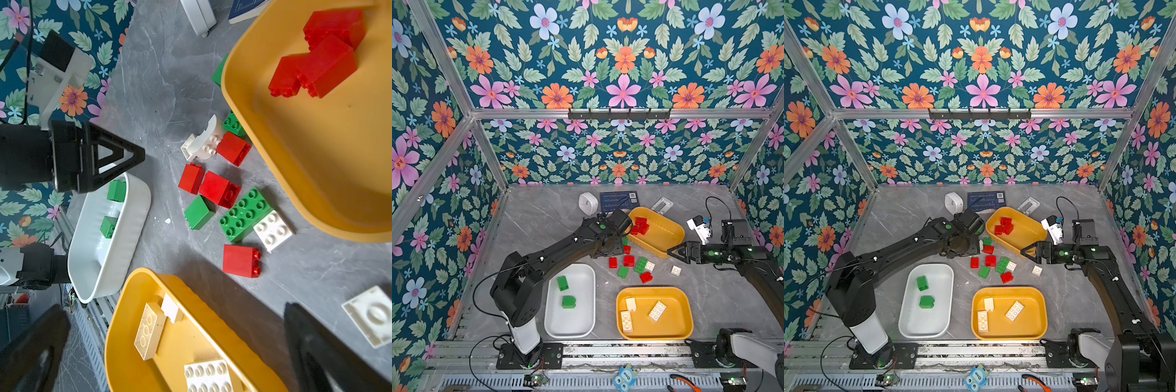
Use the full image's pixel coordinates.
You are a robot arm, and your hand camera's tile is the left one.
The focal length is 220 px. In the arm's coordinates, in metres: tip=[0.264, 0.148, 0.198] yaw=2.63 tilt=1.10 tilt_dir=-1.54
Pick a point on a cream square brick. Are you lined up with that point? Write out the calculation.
Cream square brick: at (378, 315)
Going straight down, the gripper lands at: (304, 299)
Gap right in the image ≈ 0.053 m
Gap up in the image ≈ -0.010 m
Image right, in the arm's axes = (cos(yaw), sin(yaw)) = (cos(2.63), sin(2.63)) = (-0.872, 0.490)
Image up, in the arm's axes = (-sin(yaw), cos(yaw)) = (-0.490, -0.872)
Move = gap right · image right + gap up · image up = 0.053 · (-0.872, 0.490) + (-0.010) · (-0.490, -0.872) = (-0.041, 0.035) m
Goal = tip + move = (0.264, 0.148) + (-0.041, 0.035) = (0.223, 0.183) m
Length of the move = √((-0.041)² + 0.035²) = 0.054 m
Lined up (within 0.02 m)? 0.054 ≥ 0.02, so no
